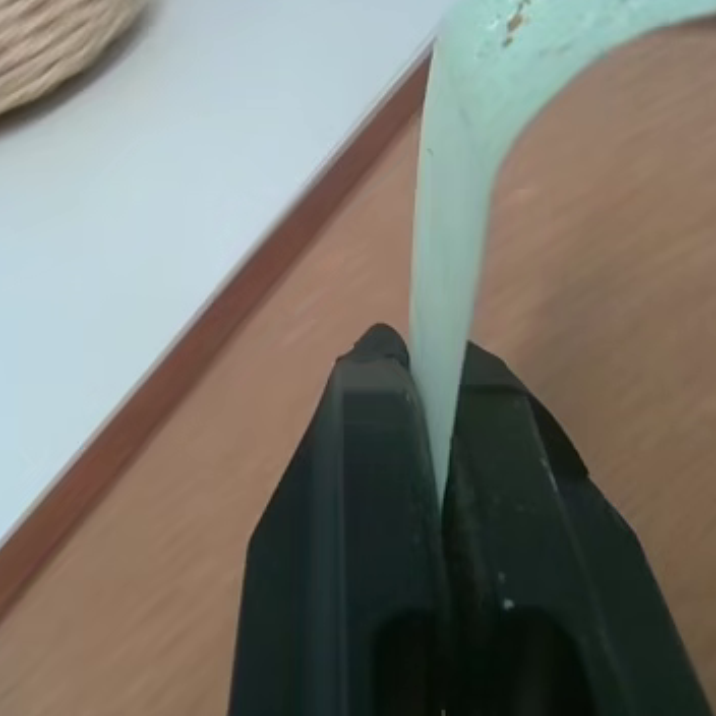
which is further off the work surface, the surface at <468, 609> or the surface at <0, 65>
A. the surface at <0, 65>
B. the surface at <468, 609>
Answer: B
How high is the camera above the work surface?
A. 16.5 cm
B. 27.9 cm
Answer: A
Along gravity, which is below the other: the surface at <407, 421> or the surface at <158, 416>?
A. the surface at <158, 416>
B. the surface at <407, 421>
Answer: A
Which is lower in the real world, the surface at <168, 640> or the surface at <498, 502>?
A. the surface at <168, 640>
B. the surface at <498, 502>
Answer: A
